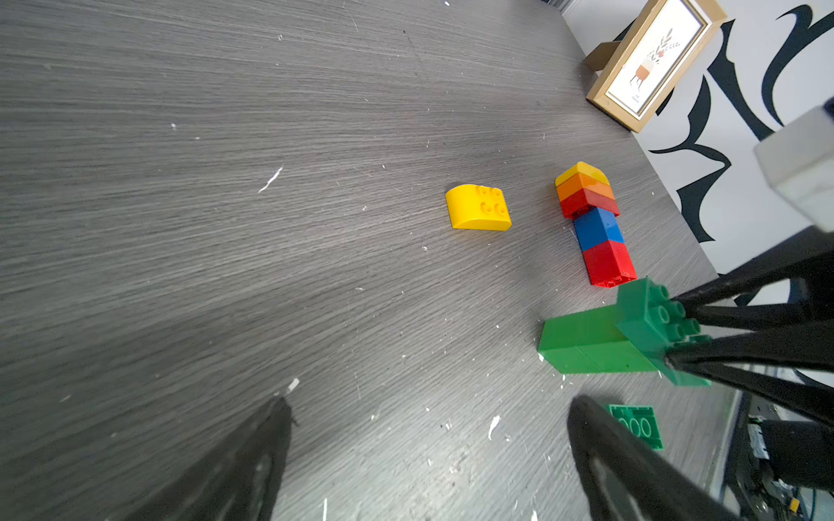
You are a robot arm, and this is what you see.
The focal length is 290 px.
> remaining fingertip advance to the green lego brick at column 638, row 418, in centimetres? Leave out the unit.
9.9
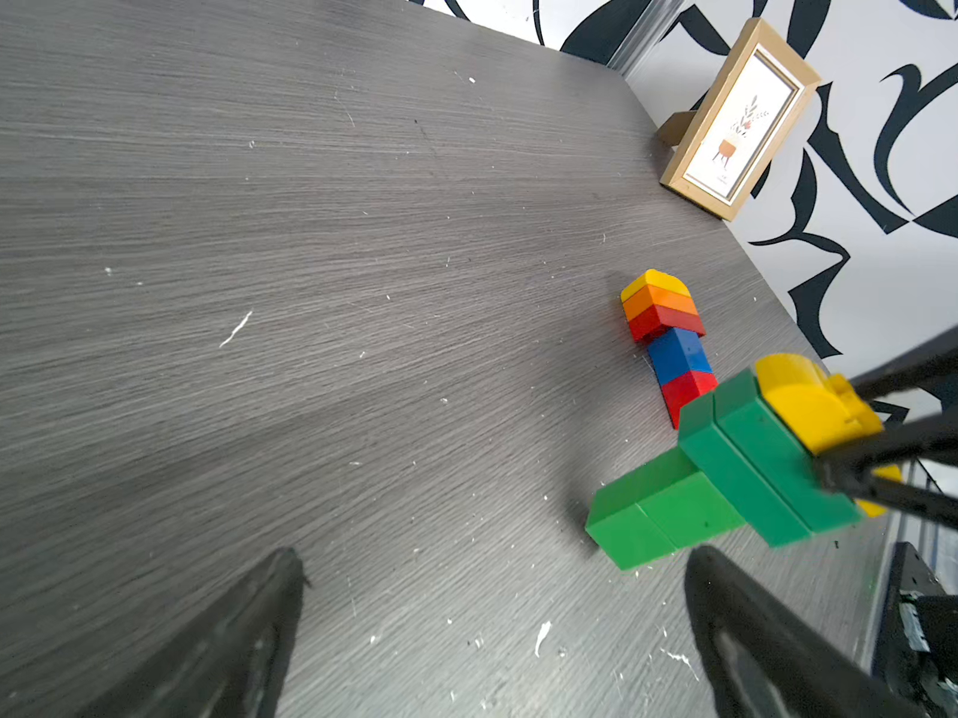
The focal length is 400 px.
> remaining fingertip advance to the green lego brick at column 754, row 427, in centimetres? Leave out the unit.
7.0
